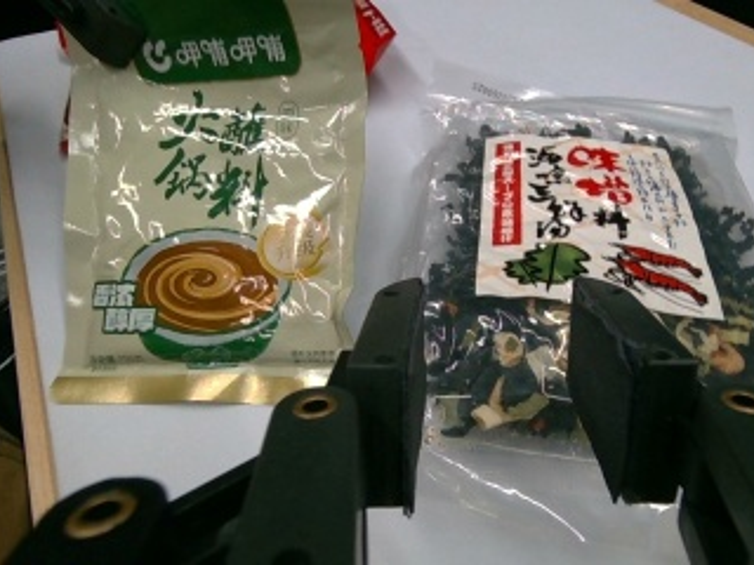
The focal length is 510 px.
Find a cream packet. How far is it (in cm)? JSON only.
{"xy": [208, 201], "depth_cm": 20.8}
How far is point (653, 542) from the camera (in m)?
0.164
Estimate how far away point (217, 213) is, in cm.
20.7
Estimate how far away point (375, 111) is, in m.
0.334
